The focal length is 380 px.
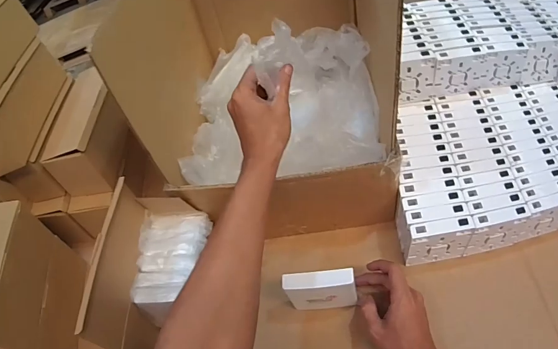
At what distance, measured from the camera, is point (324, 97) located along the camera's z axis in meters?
0.601

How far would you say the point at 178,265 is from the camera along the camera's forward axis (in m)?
0.478

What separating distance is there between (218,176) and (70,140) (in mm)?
231

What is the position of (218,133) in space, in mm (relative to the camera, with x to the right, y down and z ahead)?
(-86, -57, 536)

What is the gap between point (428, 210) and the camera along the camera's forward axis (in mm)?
469

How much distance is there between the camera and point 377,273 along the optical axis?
1.565ft

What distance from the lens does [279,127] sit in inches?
17.13

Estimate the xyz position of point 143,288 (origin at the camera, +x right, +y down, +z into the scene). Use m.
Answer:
(-0.177, 0.151, 0.460)

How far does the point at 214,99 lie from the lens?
0.569m

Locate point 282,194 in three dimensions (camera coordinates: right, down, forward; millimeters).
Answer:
(4, 27, 510)

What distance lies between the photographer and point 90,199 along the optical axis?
1.918ft

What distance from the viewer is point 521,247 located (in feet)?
1.596

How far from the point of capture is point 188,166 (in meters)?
0.508

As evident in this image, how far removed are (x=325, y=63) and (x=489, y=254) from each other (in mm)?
391
